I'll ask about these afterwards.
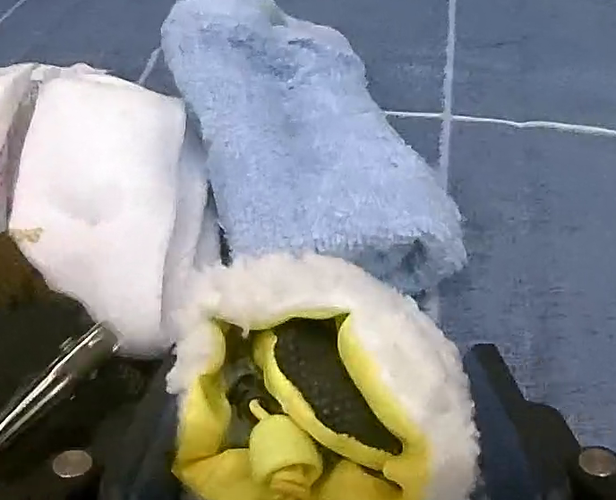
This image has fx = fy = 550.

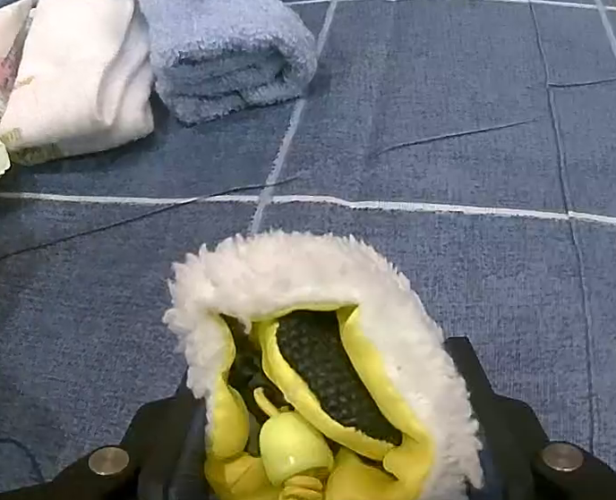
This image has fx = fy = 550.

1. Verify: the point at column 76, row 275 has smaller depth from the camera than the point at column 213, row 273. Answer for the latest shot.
No.
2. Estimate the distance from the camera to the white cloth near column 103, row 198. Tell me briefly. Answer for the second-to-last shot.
Depth: 5.2 inches.
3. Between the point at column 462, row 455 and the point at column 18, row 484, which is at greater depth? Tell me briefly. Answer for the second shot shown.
It's the point at column 18, row 484.
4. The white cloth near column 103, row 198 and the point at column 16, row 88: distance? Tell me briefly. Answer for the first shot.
Straight line: 2.9 inches.
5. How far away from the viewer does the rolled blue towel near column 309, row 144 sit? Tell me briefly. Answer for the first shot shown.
I'd say 5.2 inches.
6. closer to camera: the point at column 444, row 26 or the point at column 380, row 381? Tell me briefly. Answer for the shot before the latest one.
Should be the point at column 380, row 381.
